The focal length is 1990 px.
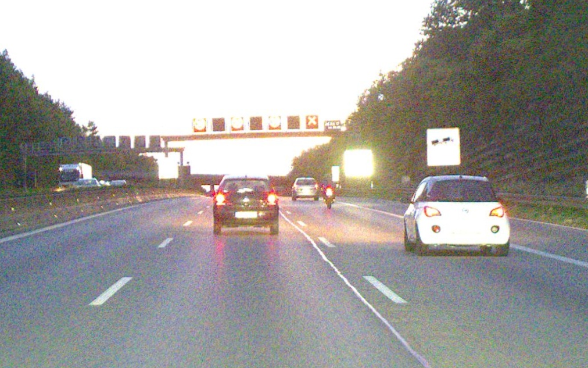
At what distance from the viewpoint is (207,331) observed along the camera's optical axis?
18.7m

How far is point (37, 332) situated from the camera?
18497mm

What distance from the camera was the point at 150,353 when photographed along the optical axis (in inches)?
649

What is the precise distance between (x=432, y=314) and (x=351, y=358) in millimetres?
5143

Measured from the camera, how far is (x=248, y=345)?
17.2 meters

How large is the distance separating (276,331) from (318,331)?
397 millimetres

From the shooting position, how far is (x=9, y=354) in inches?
644

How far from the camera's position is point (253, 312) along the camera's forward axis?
69.1 ft

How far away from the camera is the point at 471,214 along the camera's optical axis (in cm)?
3455

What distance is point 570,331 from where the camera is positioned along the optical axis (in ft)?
61.9

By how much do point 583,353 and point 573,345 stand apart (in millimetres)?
749

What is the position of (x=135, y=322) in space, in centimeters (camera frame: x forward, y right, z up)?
(1950, -156, -136)

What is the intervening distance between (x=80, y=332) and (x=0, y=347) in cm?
171

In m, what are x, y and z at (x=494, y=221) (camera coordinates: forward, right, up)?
(34.51, 3.48, -0.65)

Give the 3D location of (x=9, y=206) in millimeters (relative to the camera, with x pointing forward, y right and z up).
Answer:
(48838, -6989, -550)

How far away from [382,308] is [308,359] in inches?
230

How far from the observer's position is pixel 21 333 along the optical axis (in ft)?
60.8
